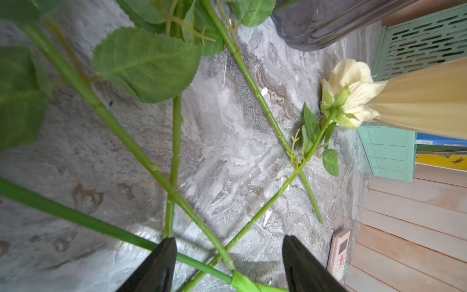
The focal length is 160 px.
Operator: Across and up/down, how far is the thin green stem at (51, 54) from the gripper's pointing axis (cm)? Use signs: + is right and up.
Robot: [-7.1, 9.0]
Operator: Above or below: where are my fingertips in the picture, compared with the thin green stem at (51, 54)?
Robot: below
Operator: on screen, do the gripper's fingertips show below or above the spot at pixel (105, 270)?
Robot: above
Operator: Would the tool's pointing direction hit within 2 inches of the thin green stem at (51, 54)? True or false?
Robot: false
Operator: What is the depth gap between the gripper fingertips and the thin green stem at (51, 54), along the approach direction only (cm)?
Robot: 1.2
